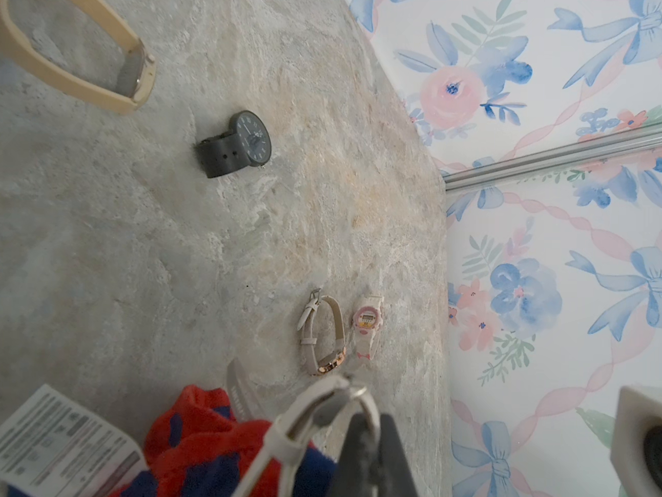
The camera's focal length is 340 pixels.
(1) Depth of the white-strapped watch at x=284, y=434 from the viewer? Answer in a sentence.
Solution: The distance between the lens and the white-strapped watch at x=284, y=434 is 86 mm.
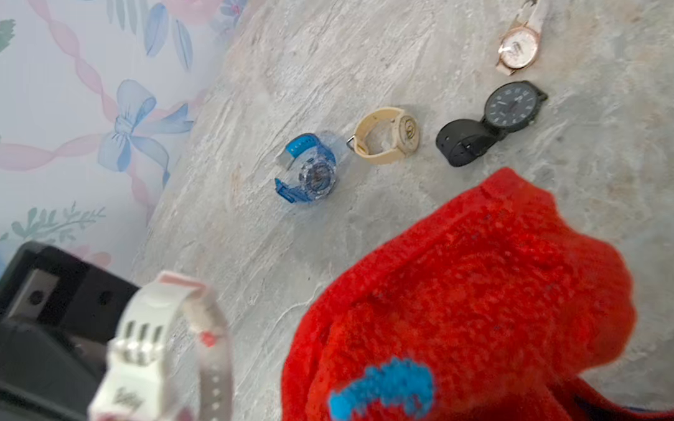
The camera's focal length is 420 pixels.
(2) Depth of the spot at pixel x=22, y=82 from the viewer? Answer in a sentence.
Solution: The distance between the lens and the spot at pixel x=22, y=82 is 622 mm.
